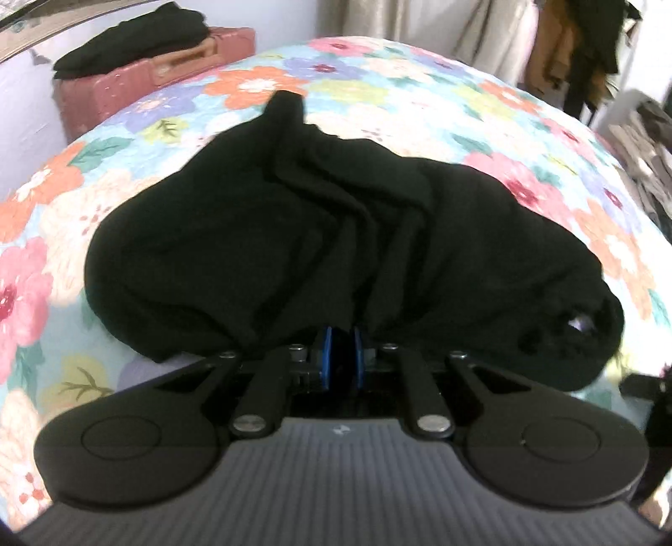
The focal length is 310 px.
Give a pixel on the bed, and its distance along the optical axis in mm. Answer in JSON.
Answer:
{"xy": [420, 85], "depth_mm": 523}

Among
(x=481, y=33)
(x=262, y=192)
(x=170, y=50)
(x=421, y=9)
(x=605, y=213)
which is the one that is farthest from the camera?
(x=421, y=9)

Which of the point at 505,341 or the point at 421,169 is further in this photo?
the point at 421,169

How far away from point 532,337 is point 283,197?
0.223m

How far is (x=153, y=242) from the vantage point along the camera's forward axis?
20.6 centimetres

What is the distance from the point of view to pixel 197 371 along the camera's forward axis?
81mm

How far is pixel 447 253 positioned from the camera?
22.8cm

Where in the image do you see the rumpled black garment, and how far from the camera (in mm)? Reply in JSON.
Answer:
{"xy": [336, 236], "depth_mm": 229}

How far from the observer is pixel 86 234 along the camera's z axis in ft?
0.720

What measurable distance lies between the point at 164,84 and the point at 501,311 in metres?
0.631

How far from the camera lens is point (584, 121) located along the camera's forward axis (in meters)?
0.919

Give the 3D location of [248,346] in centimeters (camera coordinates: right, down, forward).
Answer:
(-5.1, 4.7, 16.3)

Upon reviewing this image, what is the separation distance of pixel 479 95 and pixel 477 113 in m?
0.126

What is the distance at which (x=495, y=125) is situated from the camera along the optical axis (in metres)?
0.465

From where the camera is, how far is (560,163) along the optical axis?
0.414m

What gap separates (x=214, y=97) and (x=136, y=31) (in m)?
0.293

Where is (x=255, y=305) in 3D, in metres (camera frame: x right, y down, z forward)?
(-0.053, 0.028, 0.192)

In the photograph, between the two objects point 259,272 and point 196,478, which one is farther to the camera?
point 259,272

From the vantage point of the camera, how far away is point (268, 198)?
245 mm
